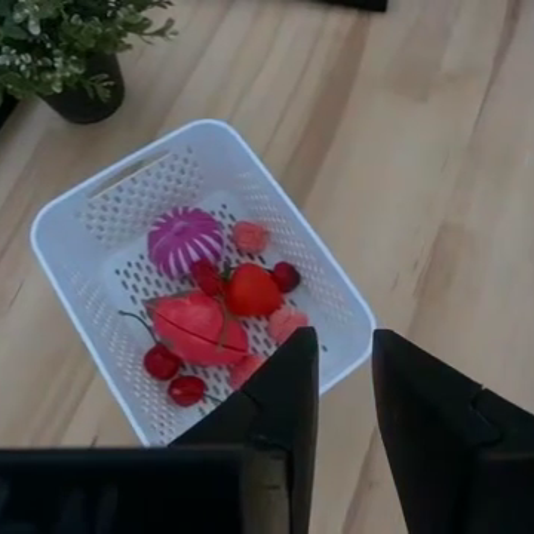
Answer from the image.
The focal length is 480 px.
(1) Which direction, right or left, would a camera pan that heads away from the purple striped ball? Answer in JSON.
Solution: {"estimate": "right"}
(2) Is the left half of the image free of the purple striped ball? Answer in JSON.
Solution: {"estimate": "no"}
